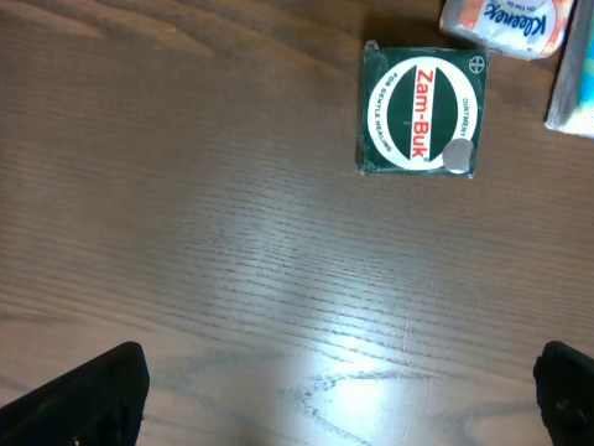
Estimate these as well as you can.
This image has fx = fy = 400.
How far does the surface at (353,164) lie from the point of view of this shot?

Roughly 231 mm.

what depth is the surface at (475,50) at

Roughly 185 mm.

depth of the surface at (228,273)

Roughly 260 mm.

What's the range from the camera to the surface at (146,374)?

Roughly 104 mm.

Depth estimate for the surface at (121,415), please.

Roughly 93 mm.

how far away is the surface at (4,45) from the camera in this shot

Roughly 238 mm.

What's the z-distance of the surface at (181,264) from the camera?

Roughly 263 mm.

